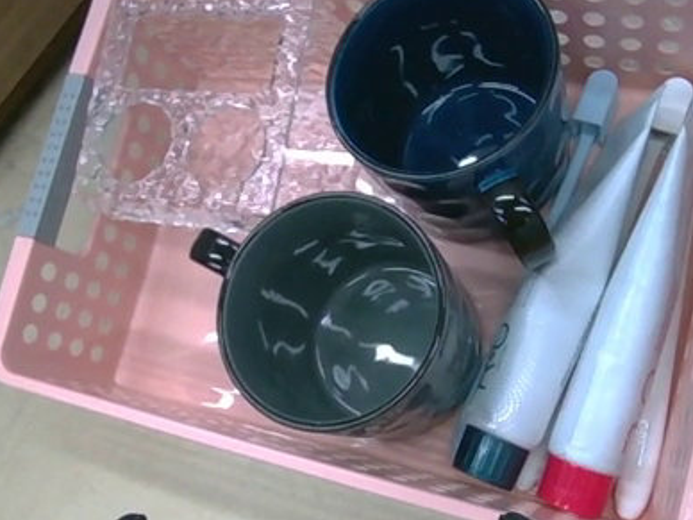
Straight-line distance, the point at 384,4 to the toothbrush at 593,108: 4.0 inches.
The camera sees the point at 138,233 at a depth of 16.1 inches.
Measured from the camera, the point at 384,4 is 12.6 inches away.
Looking through the camera, the pink basket at 83,311 is about 14.8 inches away.
From the viewpoint of this photo, the point at 472,122 is 14.5 inches away.
The distance between the camera and the toothbrush at 593,108 comes out to 13.6 inches.
